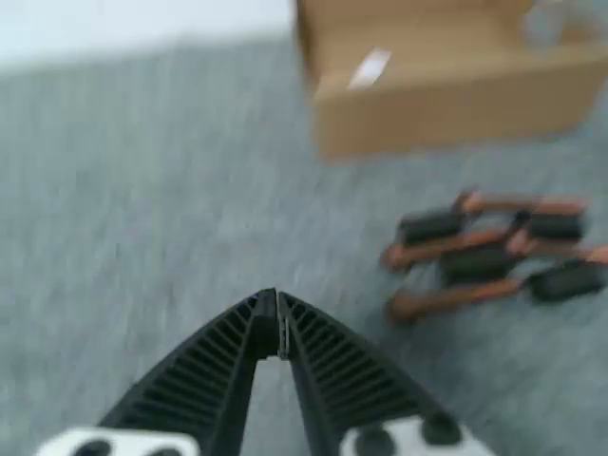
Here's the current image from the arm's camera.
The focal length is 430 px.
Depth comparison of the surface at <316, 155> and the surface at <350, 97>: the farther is the surface at <316, 155>.
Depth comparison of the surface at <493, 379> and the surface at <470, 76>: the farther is the surface at <470, 76>.
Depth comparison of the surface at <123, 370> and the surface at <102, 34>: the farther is the surface at <102, 34>.
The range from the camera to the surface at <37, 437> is 22 centimeters.
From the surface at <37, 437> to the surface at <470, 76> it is 31 centimeters.
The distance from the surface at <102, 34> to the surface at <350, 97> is 31 centimeters.
